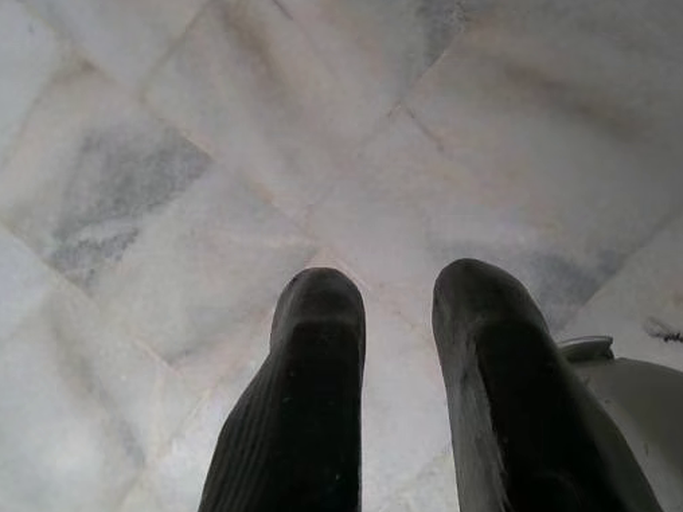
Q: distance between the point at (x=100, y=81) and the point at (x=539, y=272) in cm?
That's roughly 62.3 centimetres.
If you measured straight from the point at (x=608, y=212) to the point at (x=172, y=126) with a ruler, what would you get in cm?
Best guess: 55.4 centimetres.
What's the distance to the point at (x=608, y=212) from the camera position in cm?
Its depth is about 62.3 centimetres.
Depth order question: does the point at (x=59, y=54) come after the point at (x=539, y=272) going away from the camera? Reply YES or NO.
YES
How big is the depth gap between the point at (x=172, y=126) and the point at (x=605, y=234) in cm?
10.0 centimetres.
